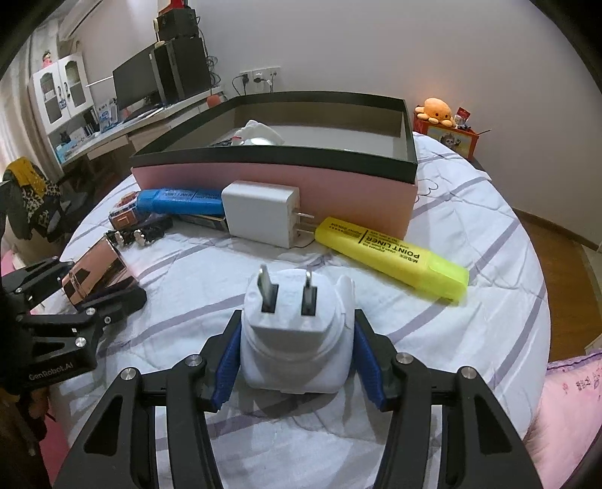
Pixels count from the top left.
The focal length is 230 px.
Need the closer of the yellow highlighter at (391, 258) and pixel (227, 449) to the camera. Tell me briefly. -> Pixel (227, 449), by the look of it.
Quick sanity check: the white plug adapter at (297, 339) more than 10 cm out from the camera? Answer yes or no. -> no
Depth reading at pixel (446, 359)? Tell me briefly. -> Around 9 cm.
